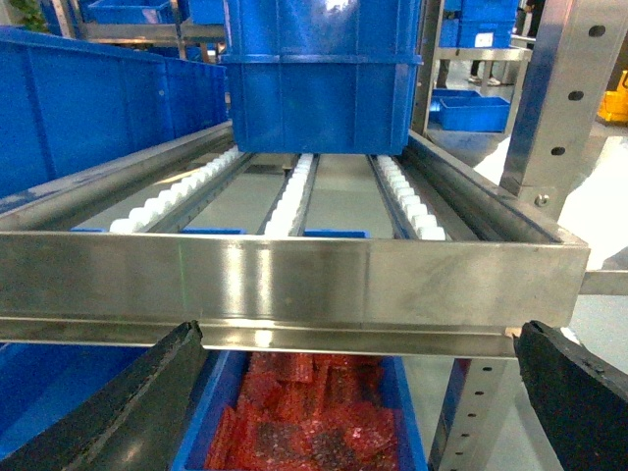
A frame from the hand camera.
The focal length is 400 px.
The side-to-side move that centers the gripper on the perforated rack post seen at (549, 109) is 0.188 meters right.
The gripper's remaining advance to be level with the perforated rack post seen at (549, 109) is 0.284 meters.
